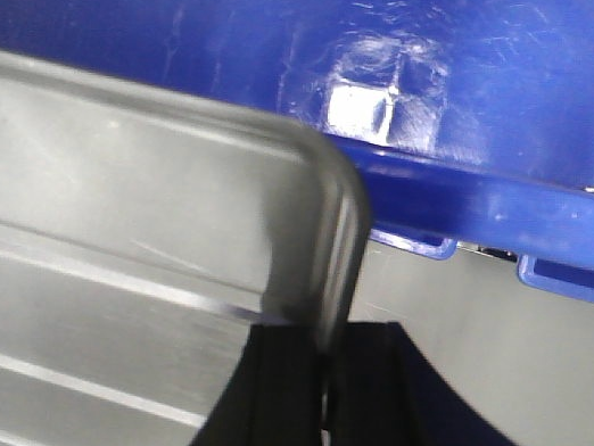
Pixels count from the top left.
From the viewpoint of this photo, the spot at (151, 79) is 29.9 cm away.
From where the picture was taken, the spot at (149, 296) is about 14.1 cm away.
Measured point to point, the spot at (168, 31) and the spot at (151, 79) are 2.6 cm apart.
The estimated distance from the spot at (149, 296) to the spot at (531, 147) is 19.9 cm.
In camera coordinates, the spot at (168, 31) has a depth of 29.2 cm.
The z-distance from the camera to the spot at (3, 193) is 14.1 cm.
